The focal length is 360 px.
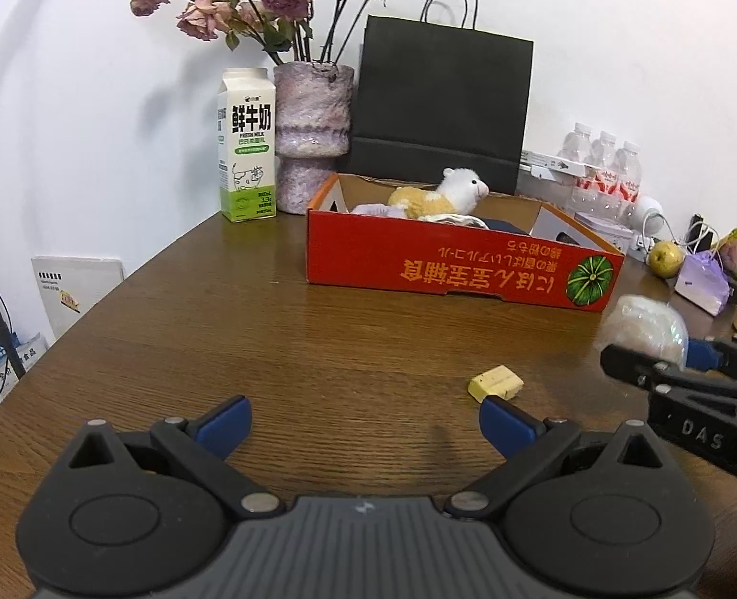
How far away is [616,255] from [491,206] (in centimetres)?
23.8

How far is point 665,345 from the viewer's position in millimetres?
139

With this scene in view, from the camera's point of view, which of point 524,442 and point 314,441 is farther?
point 314,441

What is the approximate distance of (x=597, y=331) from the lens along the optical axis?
12.02 inches

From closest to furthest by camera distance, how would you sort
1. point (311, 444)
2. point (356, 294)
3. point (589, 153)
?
point (311, 444)
point (356, 294)
point (589, 153)

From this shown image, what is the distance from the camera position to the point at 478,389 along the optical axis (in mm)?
210

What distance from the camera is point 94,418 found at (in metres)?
0.162

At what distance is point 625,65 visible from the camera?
46.1 centimetres

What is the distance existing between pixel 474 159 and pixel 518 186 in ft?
0.303

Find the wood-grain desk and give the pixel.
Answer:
(223,326)

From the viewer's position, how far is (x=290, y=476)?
15.6cm

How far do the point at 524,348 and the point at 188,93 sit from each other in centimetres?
71.1

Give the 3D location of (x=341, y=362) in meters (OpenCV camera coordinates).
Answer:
(-0.019, 0.043, 0.240)

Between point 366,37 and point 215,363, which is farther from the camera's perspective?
point 366,37

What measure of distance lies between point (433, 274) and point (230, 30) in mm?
423

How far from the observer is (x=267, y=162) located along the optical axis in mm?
486

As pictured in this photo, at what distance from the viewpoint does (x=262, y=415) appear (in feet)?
0.624

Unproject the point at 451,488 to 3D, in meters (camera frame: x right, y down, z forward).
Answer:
(0.041, 0.093, 0.155)
